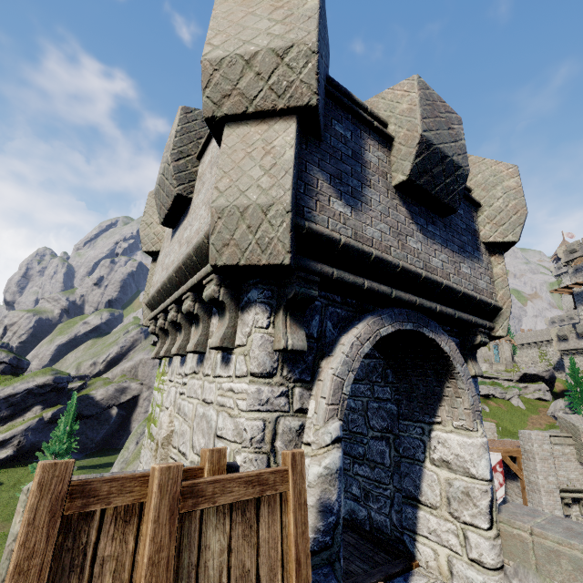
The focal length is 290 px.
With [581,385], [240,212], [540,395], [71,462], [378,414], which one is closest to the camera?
[71,462]

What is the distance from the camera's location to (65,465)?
1.62 metres

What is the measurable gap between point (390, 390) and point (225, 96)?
5.86 meters

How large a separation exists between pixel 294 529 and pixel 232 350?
1782 millimetres

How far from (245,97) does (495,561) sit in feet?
22.9

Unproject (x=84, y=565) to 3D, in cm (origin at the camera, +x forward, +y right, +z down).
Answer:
(157, -111, 147)

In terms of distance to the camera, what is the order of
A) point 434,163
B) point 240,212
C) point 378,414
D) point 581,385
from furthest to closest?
point 581,385, point 378,414, point 434,163, point 240,212

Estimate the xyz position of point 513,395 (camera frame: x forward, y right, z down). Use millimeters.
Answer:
(48594, 36977, 17387)

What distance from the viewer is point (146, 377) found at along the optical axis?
193 ft

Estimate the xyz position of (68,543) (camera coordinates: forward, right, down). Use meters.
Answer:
(1.56, -1.19, 1.35)

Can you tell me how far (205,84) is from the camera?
3.38 meters

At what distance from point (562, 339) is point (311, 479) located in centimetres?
6029

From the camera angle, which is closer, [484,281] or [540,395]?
[484,281]

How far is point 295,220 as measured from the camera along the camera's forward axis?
9.98 feet

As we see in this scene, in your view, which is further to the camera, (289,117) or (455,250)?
(455,250)

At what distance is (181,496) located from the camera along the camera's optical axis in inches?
70.0

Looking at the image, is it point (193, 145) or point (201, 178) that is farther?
point (193, 145)

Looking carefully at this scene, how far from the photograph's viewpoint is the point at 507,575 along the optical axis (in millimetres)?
4137

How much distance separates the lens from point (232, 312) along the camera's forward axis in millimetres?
3447

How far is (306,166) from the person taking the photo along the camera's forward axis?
340 centimetres

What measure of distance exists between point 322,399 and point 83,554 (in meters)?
2.18

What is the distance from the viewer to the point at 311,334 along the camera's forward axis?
3.54 metres

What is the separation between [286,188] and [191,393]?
3224 millimetres
